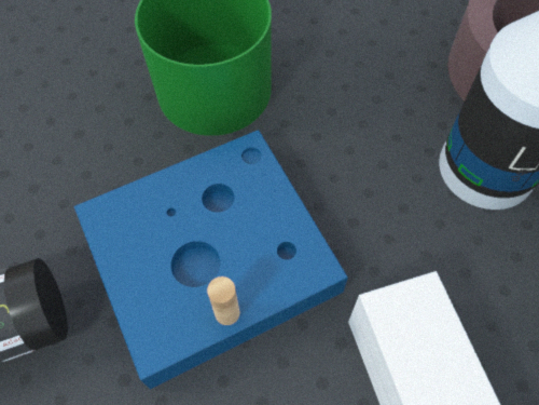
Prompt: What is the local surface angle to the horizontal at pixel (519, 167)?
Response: about 90°

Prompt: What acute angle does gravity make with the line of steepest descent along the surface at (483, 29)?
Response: about 90°

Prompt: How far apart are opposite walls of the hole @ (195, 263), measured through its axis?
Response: about 2.8 centimeters

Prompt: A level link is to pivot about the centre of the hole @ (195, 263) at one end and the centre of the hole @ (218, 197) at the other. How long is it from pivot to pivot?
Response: about 4.3 centimeters

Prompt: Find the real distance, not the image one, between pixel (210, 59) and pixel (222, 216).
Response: about 14.3 centimeters

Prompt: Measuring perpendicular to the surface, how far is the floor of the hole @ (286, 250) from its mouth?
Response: about 0.8 centimeters

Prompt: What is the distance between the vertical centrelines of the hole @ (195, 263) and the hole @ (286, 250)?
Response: about 5.1 centimeters

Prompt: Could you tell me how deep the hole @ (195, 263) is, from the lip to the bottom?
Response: about 0.9 centimeters

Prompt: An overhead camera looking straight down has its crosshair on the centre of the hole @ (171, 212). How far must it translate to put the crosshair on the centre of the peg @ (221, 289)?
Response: about 7.0 centimeters

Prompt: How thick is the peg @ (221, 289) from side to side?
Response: about 1.3 centimeters

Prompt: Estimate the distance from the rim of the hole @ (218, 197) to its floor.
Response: about 0.9 centimeters

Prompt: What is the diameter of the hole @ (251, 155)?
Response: about 1.2 centimeters

